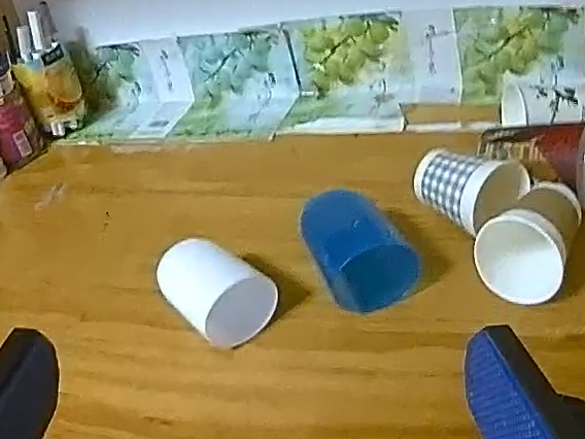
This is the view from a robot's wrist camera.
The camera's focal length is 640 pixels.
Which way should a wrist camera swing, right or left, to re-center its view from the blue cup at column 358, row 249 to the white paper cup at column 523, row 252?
right
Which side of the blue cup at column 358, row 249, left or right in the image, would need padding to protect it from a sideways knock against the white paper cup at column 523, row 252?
right
